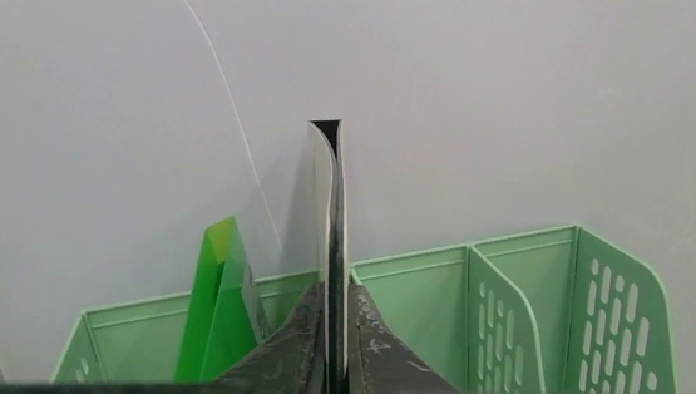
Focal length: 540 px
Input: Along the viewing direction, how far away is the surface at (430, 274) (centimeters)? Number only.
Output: 33.6
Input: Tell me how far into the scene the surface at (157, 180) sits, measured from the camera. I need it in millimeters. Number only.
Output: 340
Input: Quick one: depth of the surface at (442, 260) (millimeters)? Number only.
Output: 337
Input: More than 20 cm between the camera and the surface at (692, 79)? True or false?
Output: true
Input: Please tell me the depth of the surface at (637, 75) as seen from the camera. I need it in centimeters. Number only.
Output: 33.9
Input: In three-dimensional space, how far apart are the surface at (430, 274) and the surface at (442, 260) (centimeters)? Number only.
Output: 1.1
